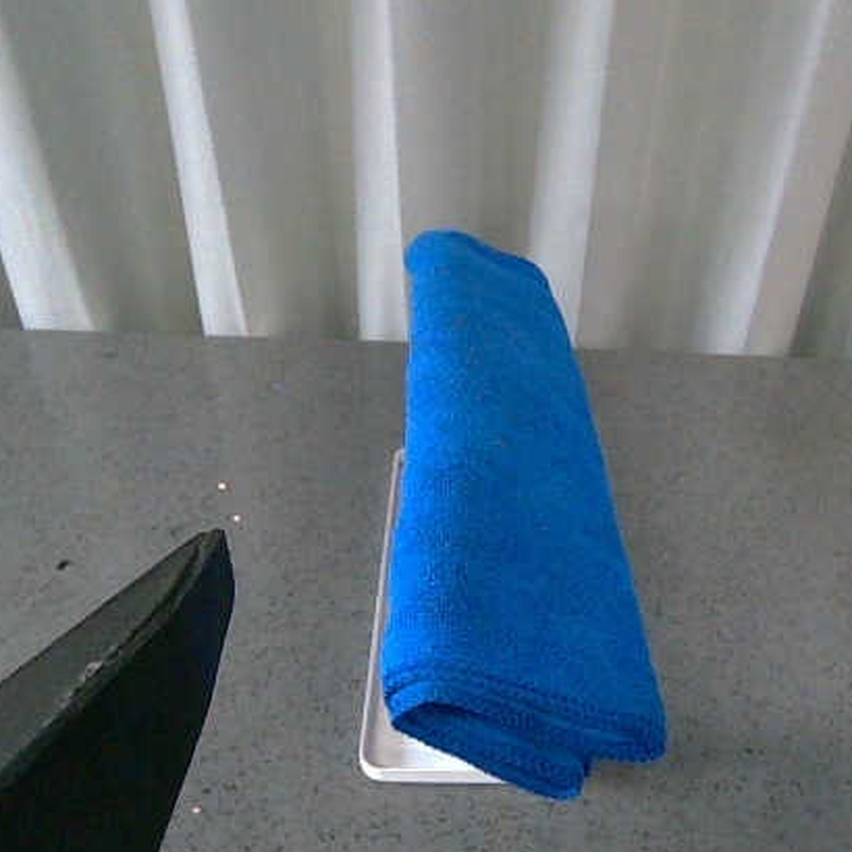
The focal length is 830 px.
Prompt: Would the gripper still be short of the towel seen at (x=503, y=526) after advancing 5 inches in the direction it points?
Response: yes

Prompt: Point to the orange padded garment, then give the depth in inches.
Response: I don't see an orange padded garment.

